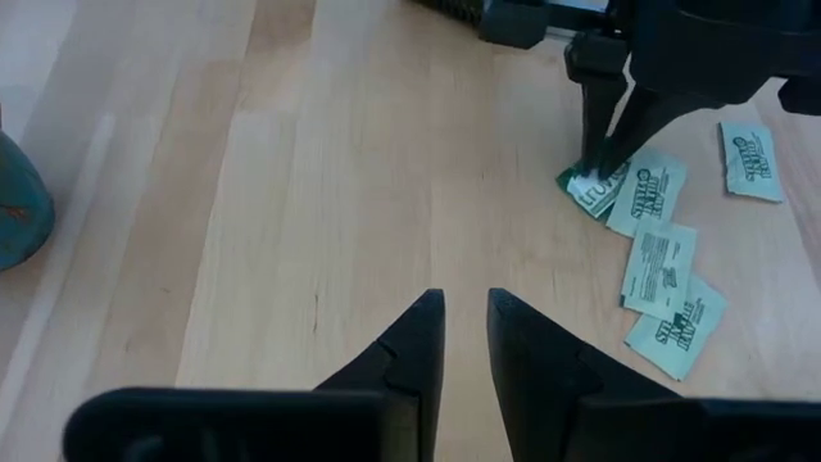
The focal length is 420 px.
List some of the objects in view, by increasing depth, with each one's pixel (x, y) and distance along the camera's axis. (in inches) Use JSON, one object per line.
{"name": "light green tea packet", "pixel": [674, 347], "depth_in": 9.3}
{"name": "light green tea packet", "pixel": [658, 271], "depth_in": 9.9}
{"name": "light green tea packet", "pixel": [653, 182], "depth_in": 10.8}
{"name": "light green tea packet", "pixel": [751, 164], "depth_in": 11.0}

